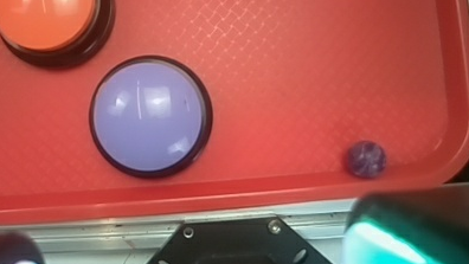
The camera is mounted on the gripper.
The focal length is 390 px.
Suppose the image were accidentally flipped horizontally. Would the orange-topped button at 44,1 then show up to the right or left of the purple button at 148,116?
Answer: right
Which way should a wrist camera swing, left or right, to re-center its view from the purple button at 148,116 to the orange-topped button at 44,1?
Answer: left
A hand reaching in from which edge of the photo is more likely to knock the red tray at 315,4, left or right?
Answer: right
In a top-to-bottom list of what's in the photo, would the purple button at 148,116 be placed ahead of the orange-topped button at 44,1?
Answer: no
